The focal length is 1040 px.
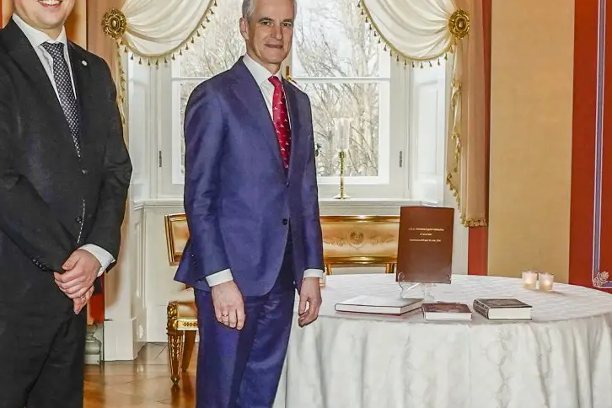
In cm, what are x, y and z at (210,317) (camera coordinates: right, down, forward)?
(-27, 32, 298)

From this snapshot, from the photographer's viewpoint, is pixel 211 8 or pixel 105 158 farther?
pixel 211 8

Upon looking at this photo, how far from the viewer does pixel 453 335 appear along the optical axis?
10.0 feet

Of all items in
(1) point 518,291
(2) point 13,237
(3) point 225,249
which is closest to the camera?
(2) point 13,237

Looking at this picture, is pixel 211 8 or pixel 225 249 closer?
pixel 225 249

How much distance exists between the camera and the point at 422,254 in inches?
135

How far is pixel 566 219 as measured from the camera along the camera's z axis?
578 centimetres

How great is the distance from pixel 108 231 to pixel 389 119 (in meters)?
3.97

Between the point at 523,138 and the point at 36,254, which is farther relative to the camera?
the point at 523,138

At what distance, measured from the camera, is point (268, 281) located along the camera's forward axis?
297cm

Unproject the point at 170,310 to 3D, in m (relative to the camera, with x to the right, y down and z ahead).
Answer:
(-0.70, 0.56, 5.44)

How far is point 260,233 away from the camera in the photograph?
2.97 m

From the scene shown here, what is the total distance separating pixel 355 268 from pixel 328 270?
413 mm

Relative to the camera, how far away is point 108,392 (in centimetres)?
519

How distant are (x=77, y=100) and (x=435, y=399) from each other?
1345 millimetres

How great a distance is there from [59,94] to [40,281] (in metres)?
0.44

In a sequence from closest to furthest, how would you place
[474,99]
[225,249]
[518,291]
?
[225,249] → [518,291] → [474,99]

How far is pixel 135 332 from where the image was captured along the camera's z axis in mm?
6088

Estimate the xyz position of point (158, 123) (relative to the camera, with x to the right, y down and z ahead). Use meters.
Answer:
(-0.89, -0.48, 6.35)

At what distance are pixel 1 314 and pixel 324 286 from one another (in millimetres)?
1471

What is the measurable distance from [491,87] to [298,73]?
1247 mm

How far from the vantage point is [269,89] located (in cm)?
308

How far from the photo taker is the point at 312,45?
6341mm
